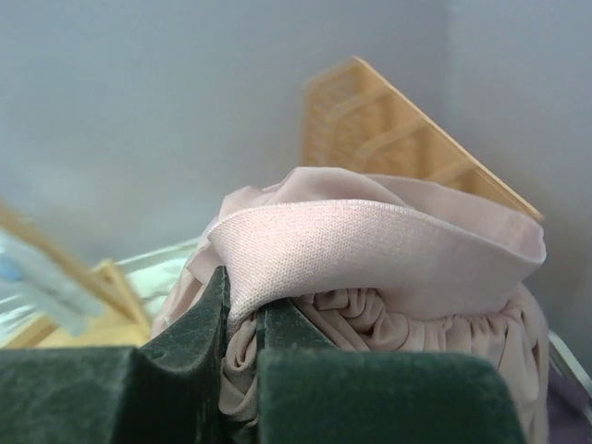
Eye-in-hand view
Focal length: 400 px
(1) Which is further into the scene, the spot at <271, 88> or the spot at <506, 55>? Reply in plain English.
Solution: Of the spot at <271, 88> and the spot at <506, 55>, the more remote from the camera is the spot at <271, 88>.
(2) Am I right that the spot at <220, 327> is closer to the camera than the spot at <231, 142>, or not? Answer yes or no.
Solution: yes
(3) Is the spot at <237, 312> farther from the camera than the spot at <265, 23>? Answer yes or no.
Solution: no
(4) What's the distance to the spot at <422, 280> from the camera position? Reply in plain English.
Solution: The range from the camera to the spot at <422, 280> is 120 mm.
